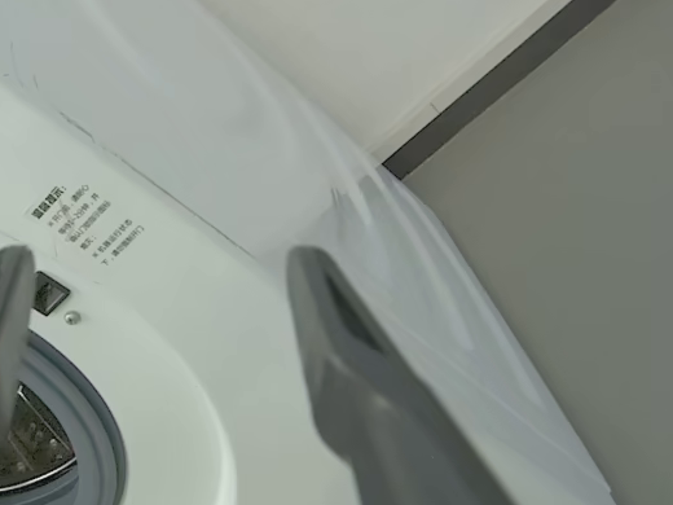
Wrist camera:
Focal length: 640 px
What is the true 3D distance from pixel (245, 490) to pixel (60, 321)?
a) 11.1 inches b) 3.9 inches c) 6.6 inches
c

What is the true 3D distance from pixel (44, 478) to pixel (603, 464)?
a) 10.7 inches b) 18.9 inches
b

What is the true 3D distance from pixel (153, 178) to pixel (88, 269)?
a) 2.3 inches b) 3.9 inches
a

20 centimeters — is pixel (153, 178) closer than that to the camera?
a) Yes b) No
b

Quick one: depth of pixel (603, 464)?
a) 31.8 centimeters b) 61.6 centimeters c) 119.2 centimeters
b

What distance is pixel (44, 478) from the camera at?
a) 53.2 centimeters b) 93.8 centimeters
a

